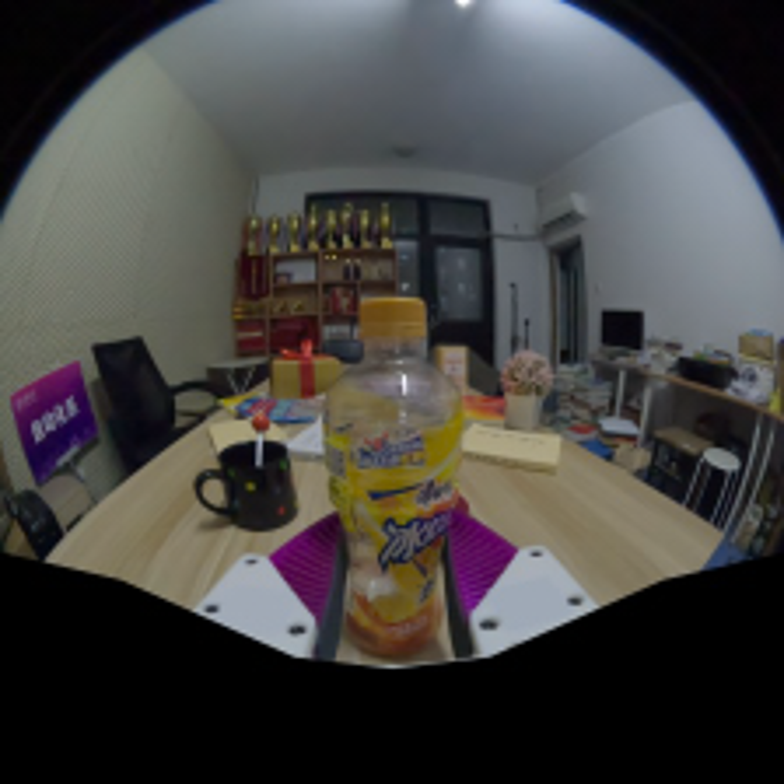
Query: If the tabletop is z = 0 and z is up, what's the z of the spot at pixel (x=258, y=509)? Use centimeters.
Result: Approximately 2.8 centimetres.
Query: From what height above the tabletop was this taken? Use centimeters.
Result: Approximately 21.1 centimetres.
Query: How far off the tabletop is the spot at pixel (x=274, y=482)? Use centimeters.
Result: Approximately 5.7 centimetres.
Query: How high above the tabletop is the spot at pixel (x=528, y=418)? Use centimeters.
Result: Approximately 2.7 centimetres.
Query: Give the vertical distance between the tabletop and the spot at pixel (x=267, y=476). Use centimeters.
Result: Approximately 6.6 centimetres.
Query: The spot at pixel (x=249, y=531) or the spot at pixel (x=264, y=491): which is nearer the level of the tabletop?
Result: The spot at pixel (x=249, y=531).
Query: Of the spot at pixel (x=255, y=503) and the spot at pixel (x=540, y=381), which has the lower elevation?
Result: The spot at pixel (x=255, y=503).
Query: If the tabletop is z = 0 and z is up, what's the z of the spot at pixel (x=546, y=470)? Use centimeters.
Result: Approximately 0.0 centimetres.
